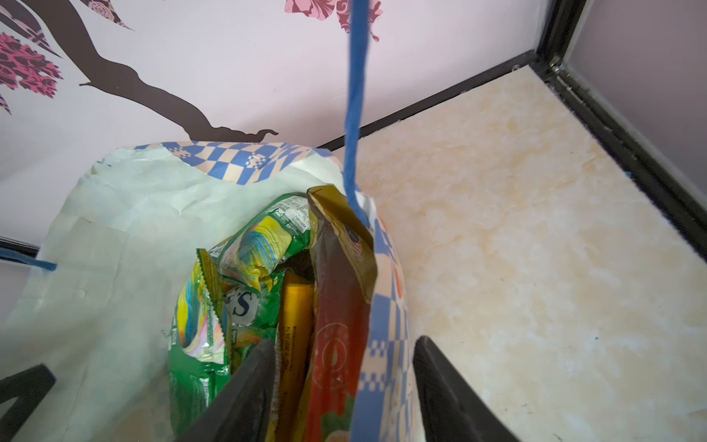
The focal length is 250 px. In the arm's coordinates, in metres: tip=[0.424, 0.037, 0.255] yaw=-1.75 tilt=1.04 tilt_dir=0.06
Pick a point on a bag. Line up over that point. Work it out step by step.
Bag: at (146, 209)
Going straight down, the gripper lands at: (421, 364)
Error right in the image ~ -0.215 m
Error up in the image ~ 0.117 m
Image right, in the arm's axes = (cos(yaw), sin(yaw)) = (cos(-1.75), sin(-1.75)) = (-0.178, -0.984)
Image up, in the arm's axes = (-sin(yaw), cos(yaw)) = (0.984, -0.178)
Move = error right * image right + error up * image up = -0.215 * (-0.178, -0.984) + 0.117 * (0.984, -0.178) = (0.153, 0.191) m
Goal = tip + move = (0.424, 0.037) + (0.153, 0.191) = (0.577, 0.228) m
Distance to move = sqrt(0.153**2 + 0.191**2) = 0.245 m
Already lined up (within 0.02 m)? 0.245 >= 0.02, so no
